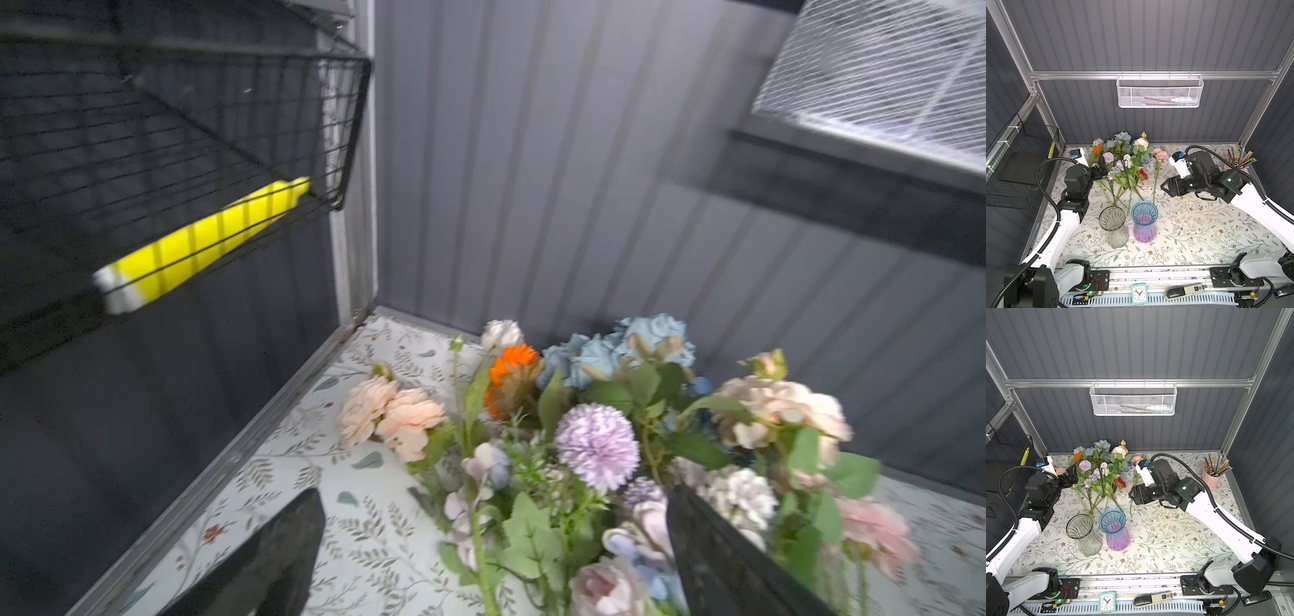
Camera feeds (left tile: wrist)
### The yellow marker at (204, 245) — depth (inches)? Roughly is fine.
6 inches

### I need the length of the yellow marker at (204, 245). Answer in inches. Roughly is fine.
4 inches

